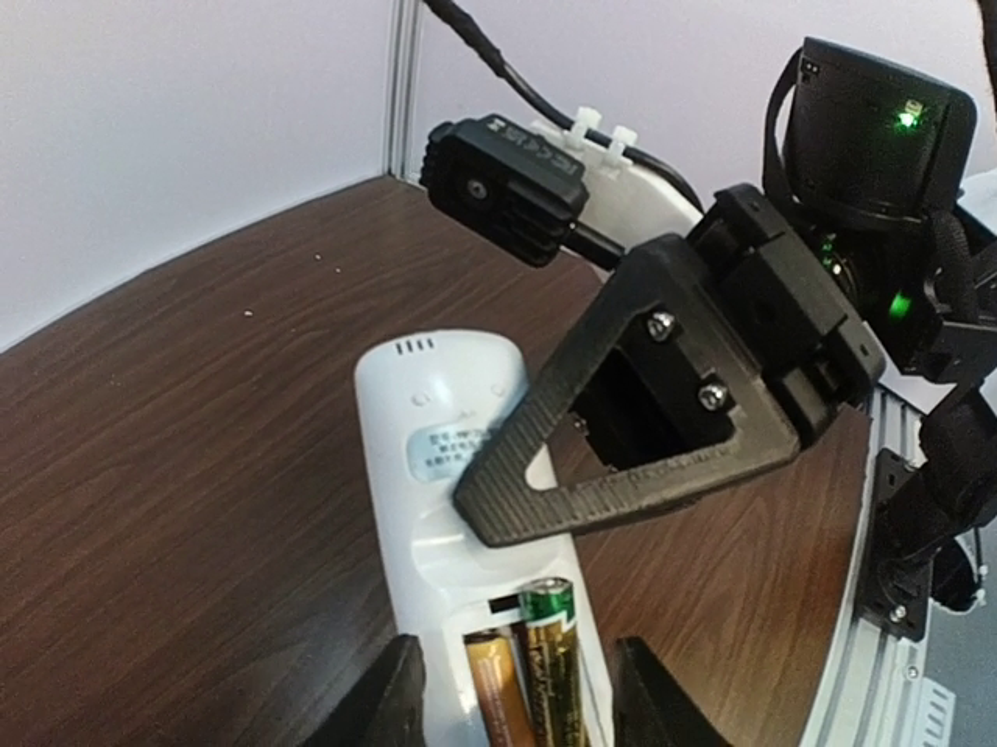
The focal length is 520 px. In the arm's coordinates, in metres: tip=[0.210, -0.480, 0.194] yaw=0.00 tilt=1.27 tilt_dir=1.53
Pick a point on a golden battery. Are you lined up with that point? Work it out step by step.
Golden battery: at (489, 652)
Going straight down, the gripper lands at: (511, 673)
Error right in the image ≈ -0.005 m
Error up in the image ≈ 0.003 m
Image right, in the arm's axes = (cos(yaw), sin(yaw)) = (cos(0.00), sin(0.00)) = (1.000, 0.000)
Image up, in the arm's axes = (-sin(yaw), cos(yaw)) = (0.000, 1.000)
Move = error right · image right + error up · image up = -0.005 · (1.000, 0.000) + 0.003 · (0.000, 1.000) = (-0.005, 0.003) m
Goal = tip + move = (0.210, -0.480) + (-0.005, 0.003) = (0.205, -0.477) m
Length of the move = √((-0.005)² + 0.003²) = 0.006 m
Lined up (within 0.02 m)? 0.006 < 0.02, so yes
